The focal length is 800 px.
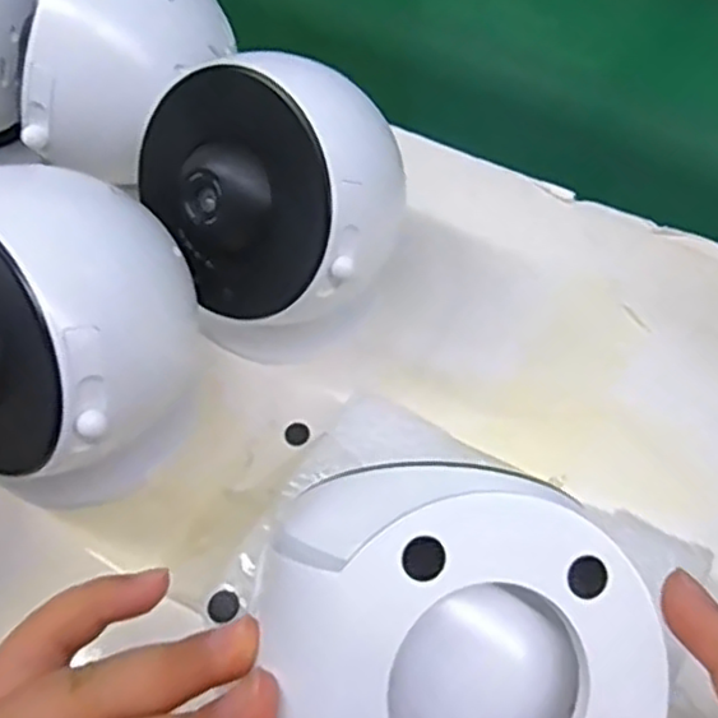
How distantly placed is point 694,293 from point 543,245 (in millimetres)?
78

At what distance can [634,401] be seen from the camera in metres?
0.351

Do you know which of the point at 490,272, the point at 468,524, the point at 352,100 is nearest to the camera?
the point at 468,524

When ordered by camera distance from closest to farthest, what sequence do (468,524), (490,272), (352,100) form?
1. (468,524)
2. (352,100)
3. (490,272)

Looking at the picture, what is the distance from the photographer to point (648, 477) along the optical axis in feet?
1.093

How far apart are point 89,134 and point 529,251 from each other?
21.0cm

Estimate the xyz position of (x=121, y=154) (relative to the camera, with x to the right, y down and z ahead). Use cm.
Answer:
(-10.2, -9.0, 35.4)

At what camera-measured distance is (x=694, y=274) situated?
0.381 m

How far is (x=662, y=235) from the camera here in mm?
394

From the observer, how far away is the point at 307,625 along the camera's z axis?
0.616ft

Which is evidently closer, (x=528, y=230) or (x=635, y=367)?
(x=635, y=367)

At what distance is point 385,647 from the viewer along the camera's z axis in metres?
0.185

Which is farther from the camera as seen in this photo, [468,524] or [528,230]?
[528,230]

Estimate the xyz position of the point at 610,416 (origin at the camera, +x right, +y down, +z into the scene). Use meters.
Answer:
(0.113, 0.025, 0.348)

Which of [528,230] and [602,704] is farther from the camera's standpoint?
[528,230]

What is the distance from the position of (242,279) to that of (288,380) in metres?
0.063

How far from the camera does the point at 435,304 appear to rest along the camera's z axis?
371 millimetres

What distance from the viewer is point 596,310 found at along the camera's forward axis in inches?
14.78

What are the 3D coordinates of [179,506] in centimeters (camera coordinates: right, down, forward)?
(-7.0, 5.8, 33.9)

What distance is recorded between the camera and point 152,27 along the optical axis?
0.337 m

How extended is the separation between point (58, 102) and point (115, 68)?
27 millimetres

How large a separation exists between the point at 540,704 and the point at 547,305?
21.1cm

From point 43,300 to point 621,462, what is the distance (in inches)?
9.15
